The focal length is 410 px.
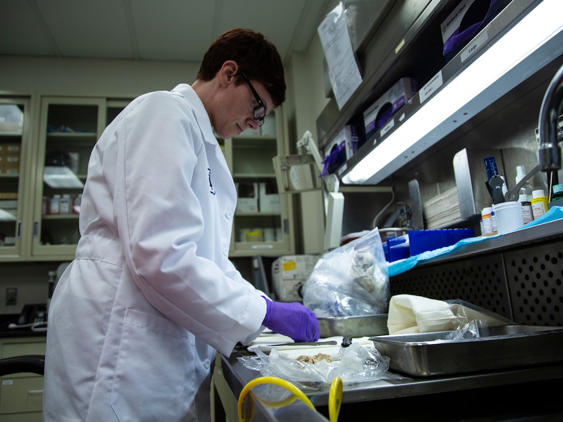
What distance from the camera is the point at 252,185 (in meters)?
2.98

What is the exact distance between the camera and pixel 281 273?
7.52 feet

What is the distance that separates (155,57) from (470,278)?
2952mm

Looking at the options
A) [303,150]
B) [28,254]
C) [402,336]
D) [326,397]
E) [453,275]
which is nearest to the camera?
[326,397]

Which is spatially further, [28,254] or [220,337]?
[28,254]

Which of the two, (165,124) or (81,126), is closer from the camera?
(165,124)

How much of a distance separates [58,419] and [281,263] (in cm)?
160

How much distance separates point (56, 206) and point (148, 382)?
2374mm

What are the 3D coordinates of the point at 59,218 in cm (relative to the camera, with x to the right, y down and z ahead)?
(-149, 5, 273)

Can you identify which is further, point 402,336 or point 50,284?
point 50,284

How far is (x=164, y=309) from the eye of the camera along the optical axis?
768 millimetres

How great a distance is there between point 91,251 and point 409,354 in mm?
659

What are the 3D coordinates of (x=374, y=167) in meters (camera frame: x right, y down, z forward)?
(0.36, -0.17, 1.59)

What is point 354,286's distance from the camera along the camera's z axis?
1197mm

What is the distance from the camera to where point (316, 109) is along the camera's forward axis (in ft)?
9.46

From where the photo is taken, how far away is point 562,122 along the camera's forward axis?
38.3 inches

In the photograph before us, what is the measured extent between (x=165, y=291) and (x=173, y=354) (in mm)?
154

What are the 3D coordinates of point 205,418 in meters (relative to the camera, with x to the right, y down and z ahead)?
(-0.17, 0.47, 0.91)

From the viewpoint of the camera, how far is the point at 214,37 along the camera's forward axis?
9.70ft

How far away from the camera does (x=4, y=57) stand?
302 cm

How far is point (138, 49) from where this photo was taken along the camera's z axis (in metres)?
3.05

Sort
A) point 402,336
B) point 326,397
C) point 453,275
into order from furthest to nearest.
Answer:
point 453,275 > point 402,336 > point 326,397

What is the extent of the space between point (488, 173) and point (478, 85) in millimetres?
268
